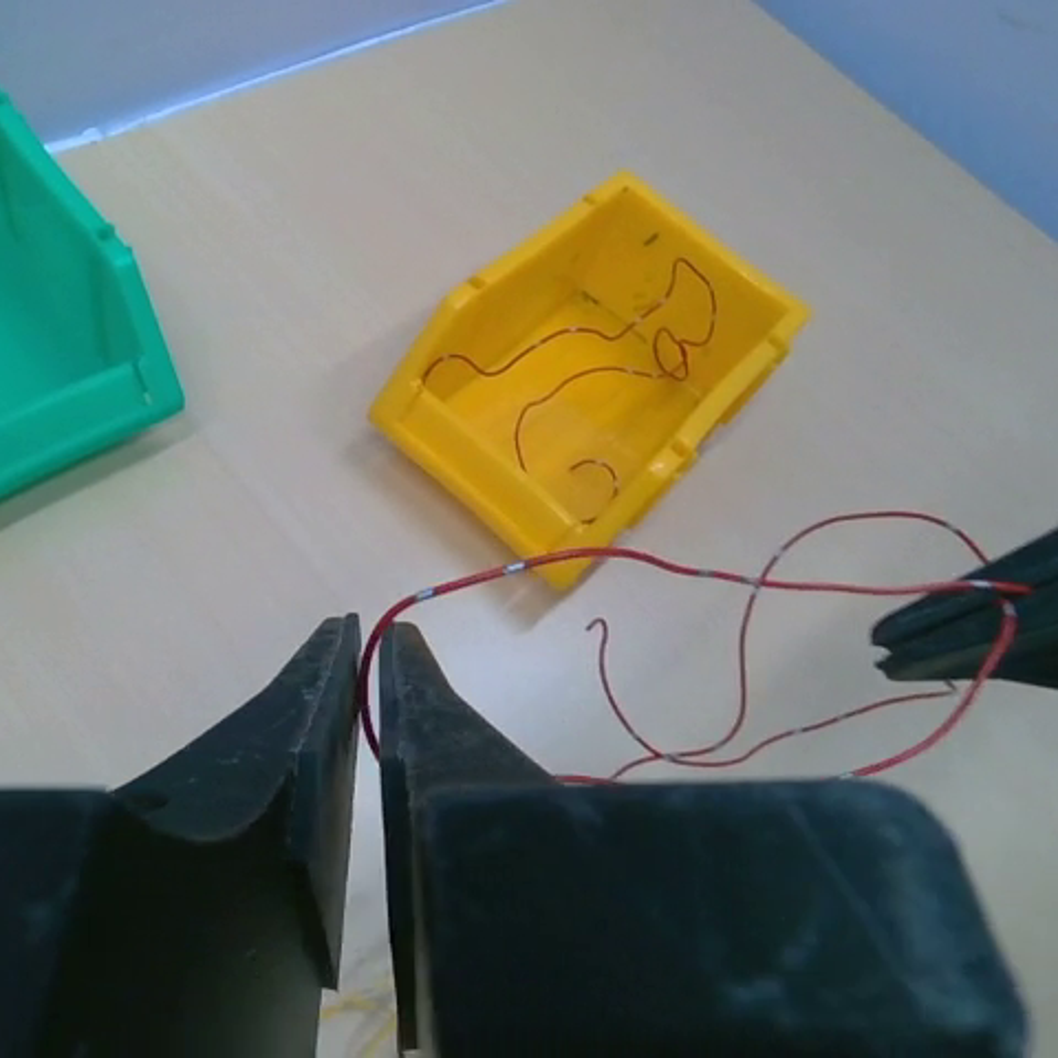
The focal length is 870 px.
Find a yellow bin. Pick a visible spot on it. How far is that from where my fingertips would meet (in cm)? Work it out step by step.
Where the fingertips would meet: at (369, 635), depth ≈ 14.9 cm
Yellow bin: at (569, 380), depth ≈ 43.3 cm
Ahead = object depth - fingertip depth = 43.3 - 14.9 = 28.4 cm
Right of the fingertips ≈ 8.9 cm
Down from the fingertips ≈ -9.7 cm
Total distance = √(ahead² + right² + down²) = √(28.4² + 8.9² + (-9.7)²) = 31.3 cm
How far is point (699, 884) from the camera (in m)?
0.032
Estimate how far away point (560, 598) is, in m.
0.401
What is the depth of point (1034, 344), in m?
0.558
